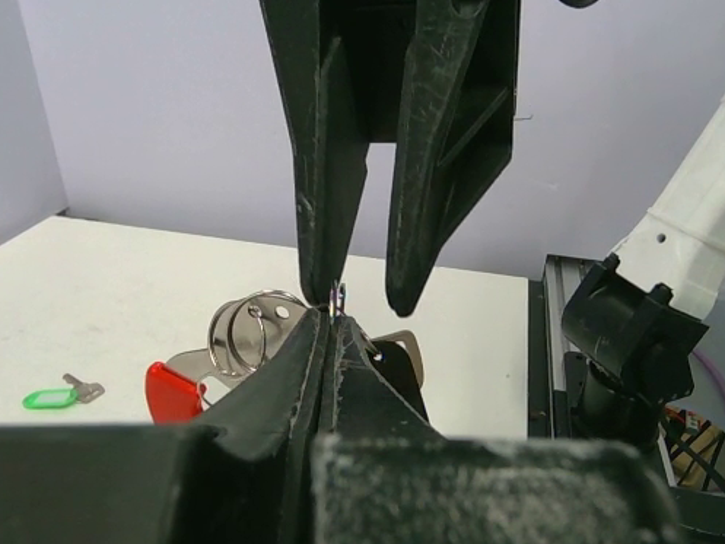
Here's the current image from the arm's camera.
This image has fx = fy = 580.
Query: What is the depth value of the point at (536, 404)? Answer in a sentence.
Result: The point at (536, 404) has a depth from the camera of 526 mm.
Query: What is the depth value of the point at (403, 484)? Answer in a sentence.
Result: The point at (403, 484) has a depth from the camera of 32 mm.
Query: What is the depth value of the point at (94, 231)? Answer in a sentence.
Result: The point at (94, 231) has a depth from the camera of 813 mm.
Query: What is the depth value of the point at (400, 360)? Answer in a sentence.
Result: The point at (400, 360) has a depth from the camera of 159 mm.
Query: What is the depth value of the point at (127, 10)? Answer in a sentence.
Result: The point at (127, 10) has a depth from the camera of 726 mm.
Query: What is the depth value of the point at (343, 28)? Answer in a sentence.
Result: The point at (343, 28) has a depth from the camera of 159 mm.
